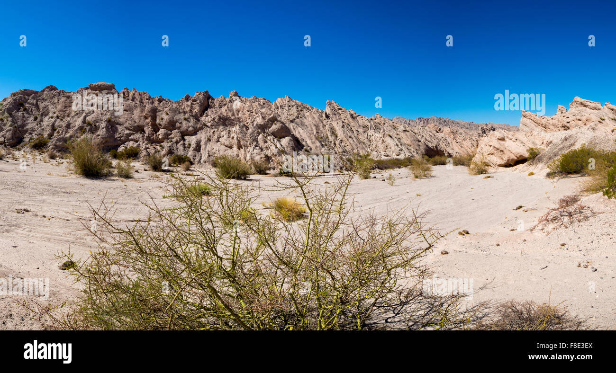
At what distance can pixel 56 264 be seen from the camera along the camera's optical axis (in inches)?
166

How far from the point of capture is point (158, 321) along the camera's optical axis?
236 cm

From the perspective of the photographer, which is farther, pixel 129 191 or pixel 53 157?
pixel 53 157

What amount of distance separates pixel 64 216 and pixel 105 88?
109 feet

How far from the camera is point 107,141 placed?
1137 inches

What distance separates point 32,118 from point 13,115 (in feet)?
4.47

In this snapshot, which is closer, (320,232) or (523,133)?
(320,232)

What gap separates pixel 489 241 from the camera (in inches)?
240

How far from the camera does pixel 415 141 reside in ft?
122

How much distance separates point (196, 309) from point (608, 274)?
5140 mm

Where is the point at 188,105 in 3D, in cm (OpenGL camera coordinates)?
(-1451, 984, -3575)

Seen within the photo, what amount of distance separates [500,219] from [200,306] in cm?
825

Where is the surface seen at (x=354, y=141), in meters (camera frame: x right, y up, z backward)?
(5.53, 5.30, -34.75)

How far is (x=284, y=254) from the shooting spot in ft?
8.97

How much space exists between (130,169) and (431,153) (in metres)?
34.2

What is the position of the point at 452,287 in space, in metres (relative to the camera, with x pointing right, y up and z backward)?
(2.02, -1.40, -4.09)

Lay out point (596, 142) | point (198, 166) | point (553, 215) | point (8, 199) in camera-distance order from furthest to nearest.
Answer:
point (198, 166), point (596, 142), point (8, 199), point (553, 215)

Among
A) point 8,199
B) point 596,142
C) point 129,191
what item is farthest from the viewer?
point 596,142

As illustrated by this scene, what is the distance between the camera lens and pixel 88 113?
30.1 m

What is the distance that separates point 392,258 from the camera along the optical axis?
2838mm

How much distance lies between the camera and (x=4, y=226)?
551 centimetres

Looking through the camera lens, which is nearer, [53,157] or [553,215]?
[553,215]

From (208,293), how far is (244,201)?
763 mm
